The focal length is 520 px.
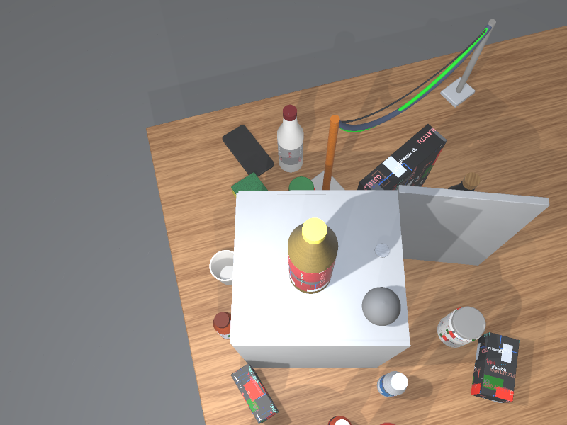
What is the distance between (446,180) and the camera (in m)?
1.274

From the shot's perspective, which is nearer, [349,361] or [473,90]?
[349,361]

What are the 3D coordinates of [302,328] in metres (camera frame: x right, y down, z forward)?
(0.029, 0.175, 0.790)

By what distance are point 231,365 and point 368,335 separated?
442mm

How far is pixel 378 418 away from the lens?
3.541ft

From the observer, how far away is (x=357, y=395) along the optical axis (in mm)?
1097

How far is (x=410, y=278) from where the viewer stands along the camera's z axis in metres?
1.186

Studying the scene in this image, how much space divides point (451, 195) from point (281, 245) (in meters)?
0.294

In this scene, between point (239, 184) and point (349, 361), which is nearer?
point (349, 361)

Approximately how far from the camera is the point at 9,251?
2059mm

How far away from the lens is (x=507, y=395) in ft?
3.366

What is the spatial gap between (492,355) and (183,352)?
1.176 meters

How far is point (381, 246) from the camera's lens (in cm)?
83.3

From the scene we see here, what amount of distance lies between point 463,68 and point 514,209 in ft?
2.104

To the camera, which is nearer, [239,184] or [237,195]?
[237,195]

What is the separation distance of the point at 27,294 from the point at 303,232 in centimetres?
171.6

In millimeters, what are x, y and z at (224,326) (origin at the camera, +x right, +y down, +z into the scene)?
(-118, 228, 1039)

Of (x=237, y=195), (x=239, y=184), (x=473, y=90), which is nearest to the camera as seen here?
(x=237, y=195)

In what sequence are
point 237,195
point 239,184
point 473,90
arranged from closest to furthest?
1. point 237,195
2. point 239,184
3. point 473,90

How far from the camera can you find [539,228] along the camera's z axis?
1.224 metres

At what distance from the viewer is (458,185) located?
106.0cm

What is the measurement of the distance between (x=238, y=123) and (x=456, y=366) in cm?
77.5

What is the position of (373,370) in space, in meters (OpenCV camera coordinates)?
(0.193, 0.337, 1.115)
